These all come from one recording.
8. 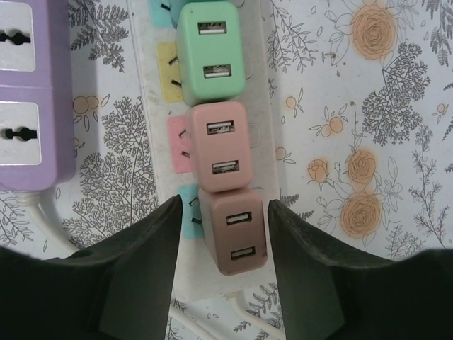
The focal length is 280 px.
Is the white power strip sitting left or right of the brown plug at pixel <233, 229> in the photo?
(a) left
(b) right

a

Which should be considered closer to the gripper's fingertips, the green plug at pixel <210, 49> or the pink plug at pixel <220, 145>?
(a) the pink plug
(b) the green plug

a

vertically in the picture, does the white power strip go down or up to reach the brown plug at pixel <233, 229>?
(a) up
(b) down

b

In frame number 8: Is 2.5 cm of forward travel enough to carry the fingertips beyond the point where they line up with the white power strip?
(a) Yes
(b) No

b

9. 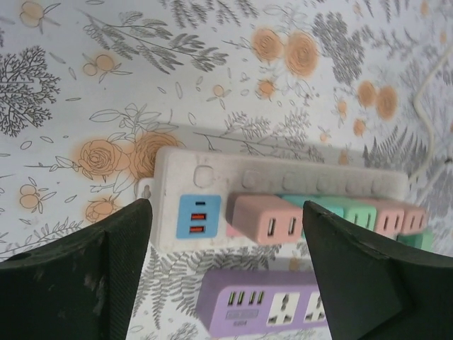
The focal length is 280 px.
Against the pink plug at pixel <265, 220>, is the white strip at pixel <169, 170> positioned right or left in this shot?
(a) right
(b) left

b

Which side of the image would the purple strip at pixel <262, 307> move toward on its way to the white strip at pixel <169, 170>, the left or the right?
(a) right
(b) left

b

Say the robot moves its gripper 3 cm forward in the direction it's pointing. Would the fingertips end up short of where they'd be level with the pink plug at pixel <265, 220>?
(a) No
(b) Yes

a

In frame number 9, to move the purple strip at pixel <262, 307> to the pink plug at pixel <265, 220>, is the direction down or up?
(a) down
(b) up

b

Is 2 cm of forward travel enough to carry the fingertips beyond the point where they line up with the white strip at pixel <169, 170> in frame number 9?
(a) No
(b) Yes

a

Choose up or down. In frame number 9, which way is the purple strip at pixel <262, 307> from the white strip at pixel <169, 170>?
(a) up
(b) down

b

